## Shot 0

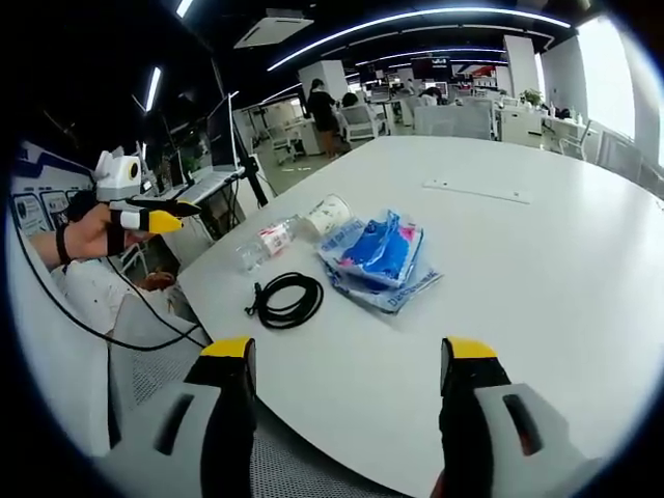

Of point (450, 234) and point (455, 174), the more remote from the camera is point (455, 174).
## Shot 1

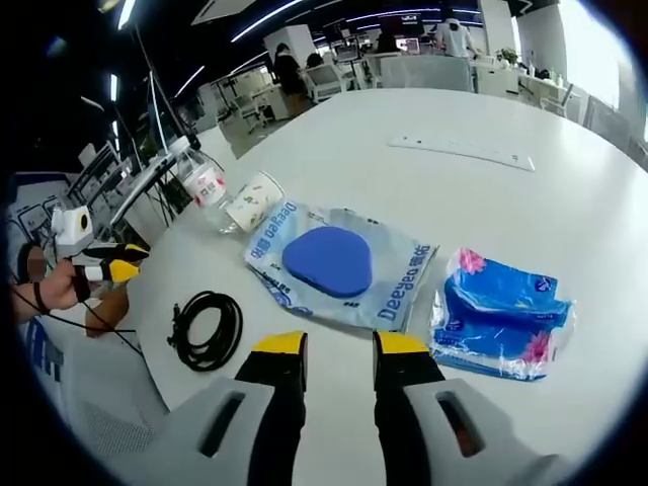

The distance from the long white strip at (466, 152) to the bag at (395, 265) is 27.5 centimeters.
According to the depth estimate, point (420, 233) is 22.8 centimeters from the camera.
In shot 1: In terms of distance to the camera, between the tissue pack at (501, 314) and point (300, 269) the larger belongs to point (300, 269).
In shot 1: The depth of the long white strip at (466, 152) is 30.8 centimeters.
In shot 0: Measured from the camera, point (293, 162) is 417.7 centimeters away.
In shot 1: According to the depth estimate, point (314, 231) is 25.6 centimeters from the camera.
